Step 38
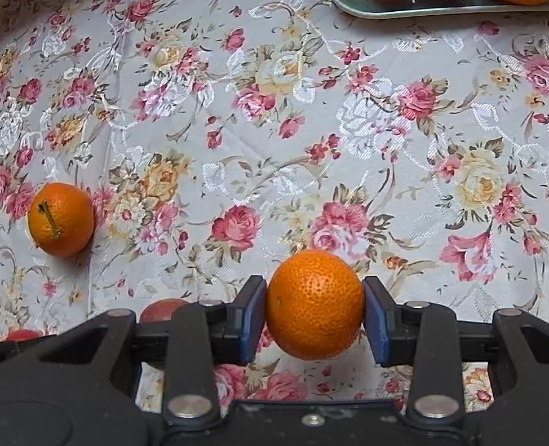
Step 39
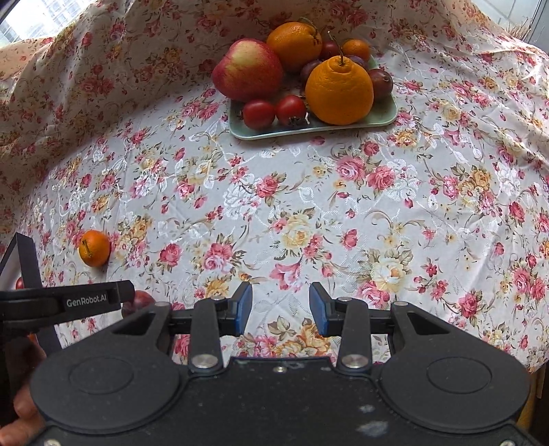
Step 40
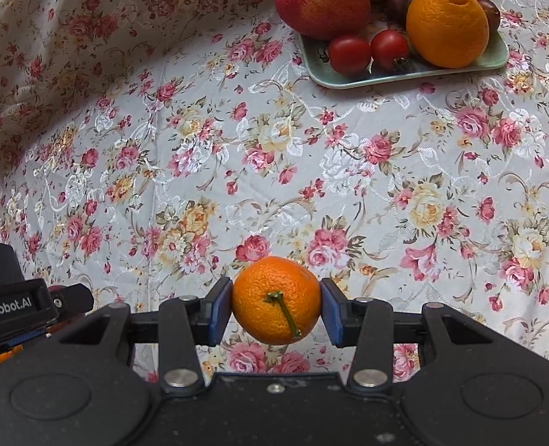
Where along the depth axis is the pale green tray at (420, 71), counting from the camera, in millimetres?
~221 mm
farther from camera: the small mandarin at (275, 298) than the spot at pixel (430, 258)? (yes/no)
no
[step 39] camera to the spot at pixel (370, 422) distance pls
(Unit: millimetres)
~37 mm
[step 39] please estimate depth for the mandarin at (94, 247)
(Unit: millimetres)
~223 mm
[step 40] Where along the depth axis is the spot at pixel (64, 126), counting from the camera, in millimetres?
~323 mm
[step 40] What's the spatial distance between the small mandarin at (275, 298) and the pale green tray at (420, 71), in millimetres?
~217 mm
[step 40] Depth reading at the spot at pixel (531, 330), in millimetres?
~164 mm
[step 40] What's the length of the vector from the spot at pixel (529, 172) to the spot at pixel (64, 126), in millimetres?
~478 mm
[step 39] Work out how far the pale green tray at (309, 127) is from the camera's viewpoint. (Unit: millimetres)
~242 mm
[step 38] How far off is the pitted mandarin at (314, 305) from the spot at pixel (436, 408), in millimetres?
~68 mm
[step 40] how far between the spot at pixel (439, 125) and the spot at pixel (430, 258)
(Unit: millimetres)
~100 mm
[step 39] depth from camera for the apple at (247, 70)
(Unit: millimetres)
~217 mm
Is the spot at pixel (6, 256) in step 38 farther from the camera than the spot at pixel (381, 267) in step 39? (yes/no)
yes
